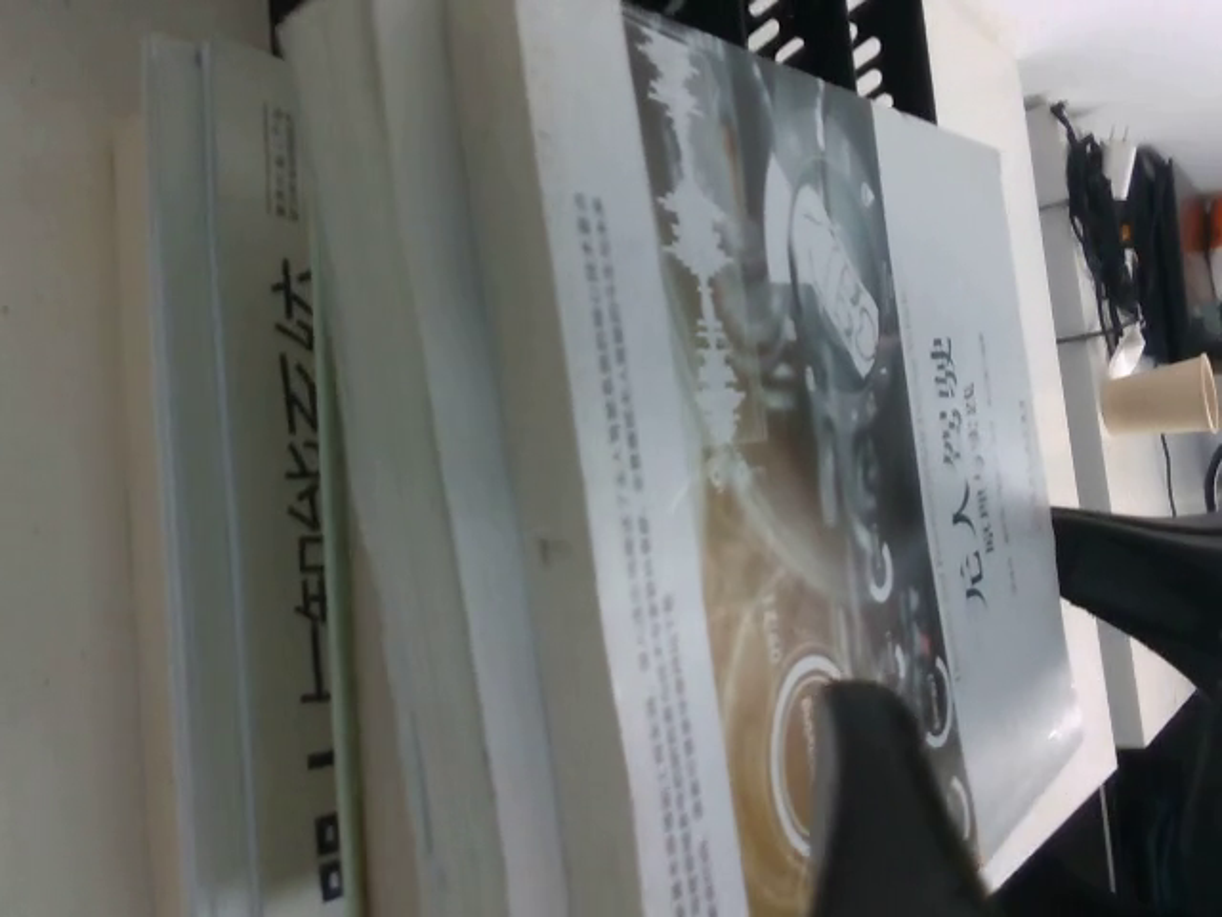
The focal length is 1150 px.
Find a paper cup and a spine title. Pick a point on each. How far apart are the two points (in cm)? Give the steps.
Paper cup: pixel (1158, 400), depth ≈ 104.8 cm
Spine title: pixel (312, 608), depth ≈ 24.3 cm
Gap in the image plane ≈ 56.8 cm
Depth gap = 104.8 - 24.3 = 80.5 cm
Total distance = √(gap in the image plane² + depth gap²) = √(56.8² + 80.5²) = 98.5 cm
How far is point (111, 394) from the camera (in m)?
0.258
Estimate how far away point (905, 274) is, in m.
0.296
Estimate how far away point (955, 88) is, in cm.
81.8
